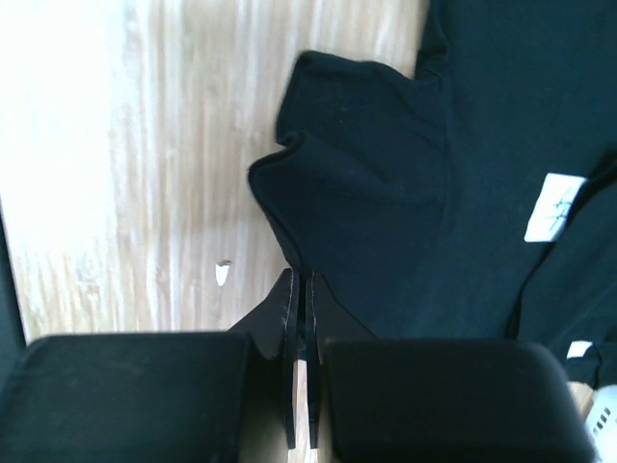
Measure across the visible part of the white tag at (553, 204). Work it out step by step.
Actual size ≈ 4.9 cm
Edge pixels: (536, 241), (567, 176)
Size in the image = √((567 − 536)² + (241 − 176)²) = 72 px
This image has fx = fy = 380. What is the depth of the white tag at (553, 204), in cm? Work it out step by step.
Distance from the camera = focal length × actual size ÷ size in the image = 380 × 4.9 ÷ 72 = 25.9 cm
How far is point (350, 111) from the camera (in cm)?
18.9
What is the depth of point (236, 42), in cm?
16.3
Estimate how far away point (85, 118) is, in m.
0.16
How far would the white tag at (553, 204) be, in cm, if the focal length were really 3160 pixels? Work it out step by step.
Distance from the camera = focal length × actual size ÷ size in the image = 3160 × 4.9 ÷ 72 = 215.1 cm
